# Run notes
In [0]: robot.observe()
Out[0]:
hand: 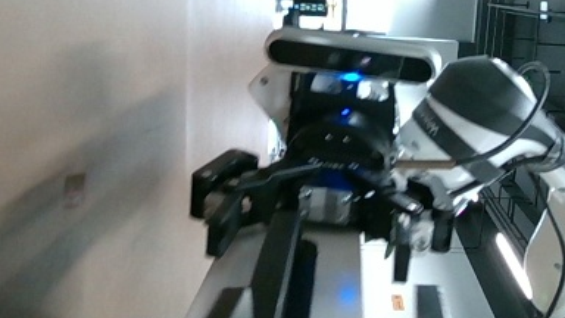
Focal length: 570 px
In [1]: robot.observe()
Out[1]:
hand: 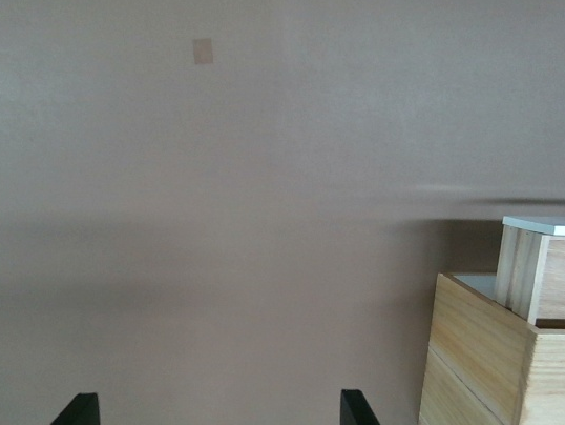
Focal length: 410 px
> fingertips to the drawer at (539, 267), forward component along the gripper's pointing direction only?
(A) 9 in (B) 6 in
(A)
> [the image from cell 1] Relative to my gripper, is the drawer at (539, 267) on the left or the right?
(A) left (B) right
(B)
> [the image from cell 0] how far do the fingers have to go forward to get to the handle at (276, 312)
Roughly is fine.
1 in.
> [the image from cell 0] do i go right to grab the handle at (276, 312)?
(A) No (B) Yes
(A)
